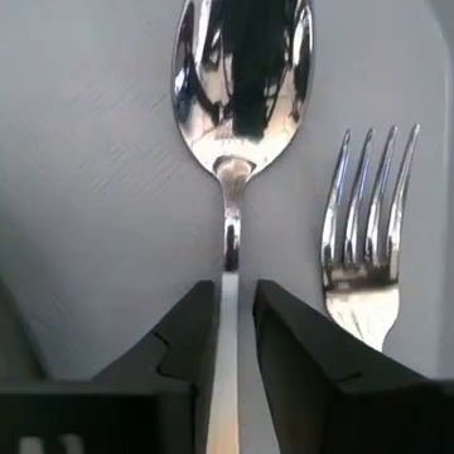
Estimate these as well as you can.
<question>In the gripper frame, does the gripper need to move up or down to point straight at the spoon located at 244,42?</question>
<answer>up</answer>
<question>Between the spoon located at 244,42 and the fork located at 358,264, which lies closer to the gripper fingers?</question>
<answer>fork</answer>
